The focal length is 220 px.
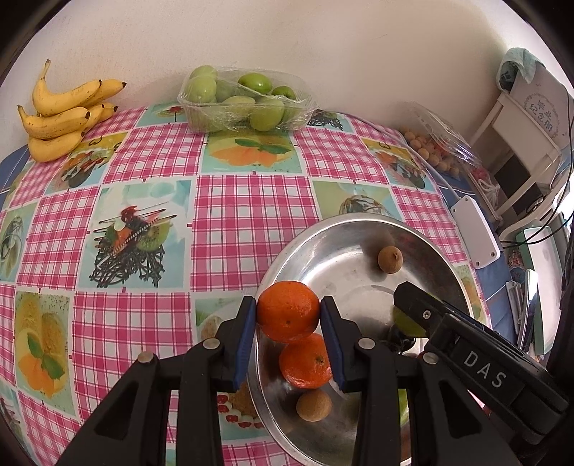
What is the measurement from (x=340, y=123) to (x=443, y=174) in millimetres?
248

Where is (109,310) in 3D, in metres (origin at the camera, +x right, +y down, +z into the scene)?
(-0.148, 0.054, 0.135)

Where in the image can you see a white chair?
(520,143)

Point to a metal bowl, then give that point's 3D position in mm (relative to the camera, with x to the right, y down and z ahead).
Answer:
(344, 222), at (51, -20, 185)

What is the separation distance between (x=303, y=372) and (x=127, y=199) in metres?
0.227

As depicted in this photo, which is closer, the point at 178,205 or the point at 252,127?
the point at 178,205

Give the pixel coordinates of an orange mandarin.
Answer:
(288, 311)

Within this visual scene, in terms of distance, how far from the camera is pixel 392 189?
0.276 m

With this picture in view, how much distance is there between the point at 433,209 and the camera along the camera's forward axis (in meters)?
0.286

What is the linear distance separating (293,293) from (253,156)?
0.189 metres

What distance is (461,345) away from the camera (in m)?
0.062

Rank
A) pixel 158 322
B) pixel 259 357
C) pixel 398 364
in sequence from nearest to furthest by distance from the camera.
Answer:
pixel 398 364
pixel 259 357
pixel 158 322

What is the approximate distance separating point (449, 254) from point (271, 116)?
305 millimetres

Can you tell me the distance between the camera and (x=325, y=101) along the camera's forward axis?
34.9 cm

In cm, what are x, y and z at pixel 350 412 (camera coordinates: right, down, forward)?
(5.3, 13.7, 13.8)

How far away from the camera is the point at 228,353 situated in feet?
0.235

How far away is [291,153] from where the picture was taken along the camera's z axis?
0.850ft

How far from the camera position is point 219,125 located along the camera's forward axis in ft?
0.779

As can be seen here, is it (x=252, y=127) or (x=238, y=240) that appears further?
(x=252, y=127)

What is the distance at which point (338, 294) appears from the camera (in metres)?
0.187
